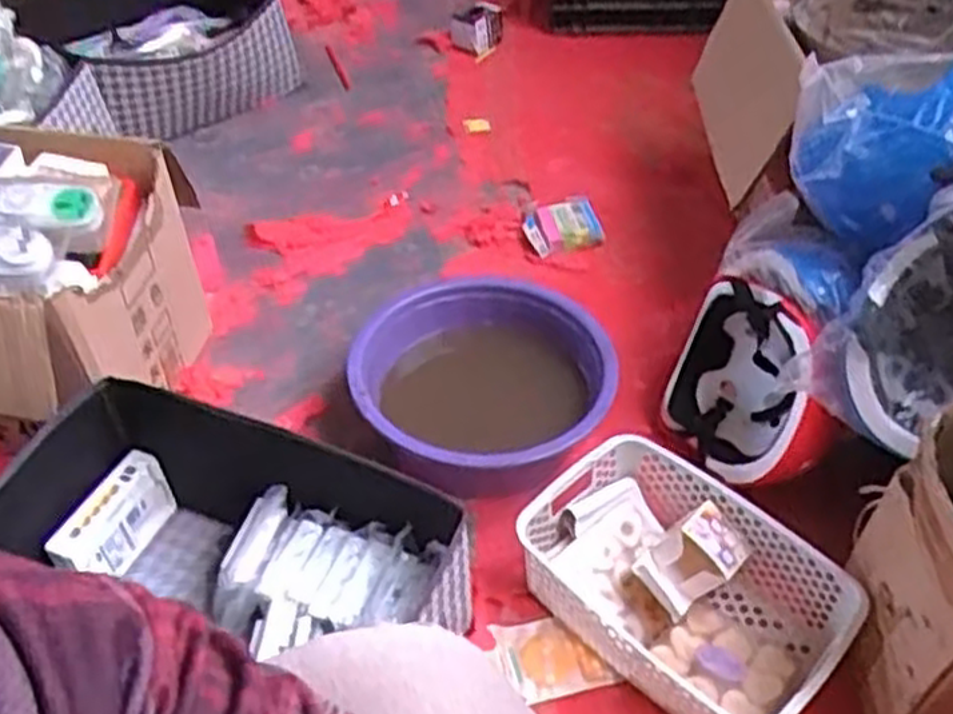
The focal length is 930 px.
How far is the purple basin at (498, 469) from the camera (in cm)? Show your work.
Endpoints: (346, 385), (619, 385)
Actual span ≈ 31.2 cm
Span in the image = 619 - 346 = 273 px
Depth = focal length · actual span / span in the image = 930 · 31.2 / 273 = 106.3 cm
